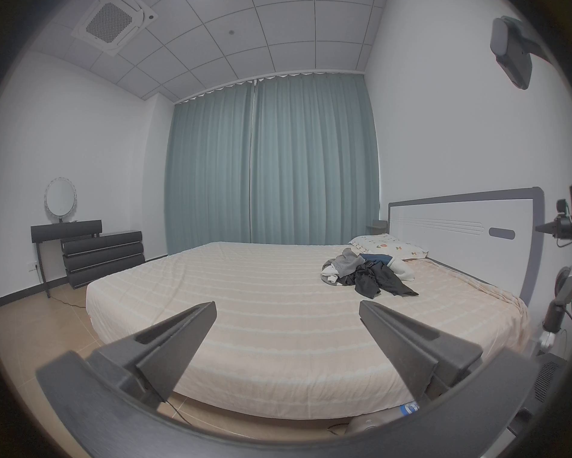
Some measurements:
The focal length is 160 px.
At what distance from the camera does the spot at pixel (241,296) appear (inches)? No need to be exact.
23 inches
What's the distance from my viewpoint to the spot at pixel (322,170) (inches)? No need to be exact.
74 inches
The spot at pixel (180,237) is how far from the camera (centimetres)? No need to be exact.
230 centimetres
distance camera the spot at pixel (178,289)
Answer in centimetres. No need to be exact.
59 centimetres
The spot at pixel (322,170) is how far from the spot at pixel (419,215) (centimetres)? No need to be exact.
124 centimetres
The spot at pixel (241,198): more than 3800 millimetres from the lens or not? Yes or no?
No
